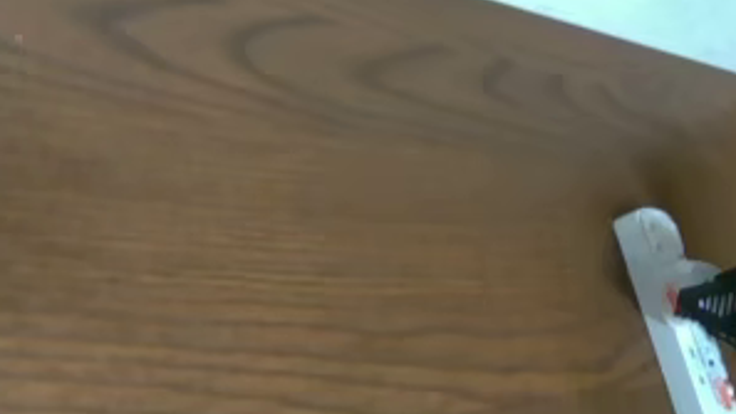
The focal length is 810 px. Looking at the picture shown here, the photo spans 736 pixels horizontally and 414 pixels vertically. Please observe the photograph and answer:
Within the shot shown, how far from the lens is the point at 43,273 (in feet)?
1.275

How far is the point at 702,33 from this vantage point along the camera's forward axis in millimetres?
897

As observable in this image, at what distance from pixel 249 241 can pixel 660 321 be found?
1.225ft

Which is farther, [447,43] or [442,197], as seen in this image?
[447,43]

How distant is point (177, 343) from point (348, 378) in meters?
0.109

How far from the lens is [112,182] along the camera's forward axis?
1.416 feet

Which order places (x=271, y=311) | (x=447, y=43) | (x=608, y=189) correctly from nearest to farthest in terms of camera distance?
(x=271, y=311)
(x=447, y=43)
(x=608, y=189)

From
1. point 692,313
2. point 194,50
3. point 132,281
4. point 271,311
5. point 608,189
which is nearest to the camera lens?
point 132,281

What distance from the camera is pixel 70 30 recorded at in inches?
17.82

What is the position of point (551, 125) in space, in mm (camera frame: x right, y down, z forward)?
(160, -72, 717)

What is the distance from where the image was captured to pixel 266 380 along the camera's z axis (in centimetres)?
44.2

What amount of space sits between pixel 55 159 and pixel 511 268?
1.110 feet

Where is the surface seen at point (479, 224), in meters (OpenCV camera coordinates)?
(0.082, 0.013, 0.605)

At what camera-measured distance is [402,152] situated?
58.3 cm

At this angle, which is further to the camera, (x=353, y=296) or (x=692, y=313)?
(x=692, y=313)

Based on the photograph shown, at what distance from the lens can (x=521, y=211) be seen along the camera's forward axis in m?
0.642

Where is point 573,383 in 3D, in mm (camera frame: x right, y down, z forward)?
(150, 129, 598)

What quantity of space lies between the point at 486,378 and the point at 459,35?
29.4 centimetres

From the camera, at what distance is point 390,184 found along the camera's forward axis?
0.563m

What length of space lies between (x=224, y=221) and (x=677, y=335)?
1.302ft

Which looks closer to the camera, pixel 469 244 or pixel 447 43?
pixel 469 244

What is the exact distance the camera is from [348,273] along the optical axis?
50.7 centimetres

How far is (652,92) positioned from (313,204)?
496 millimetres
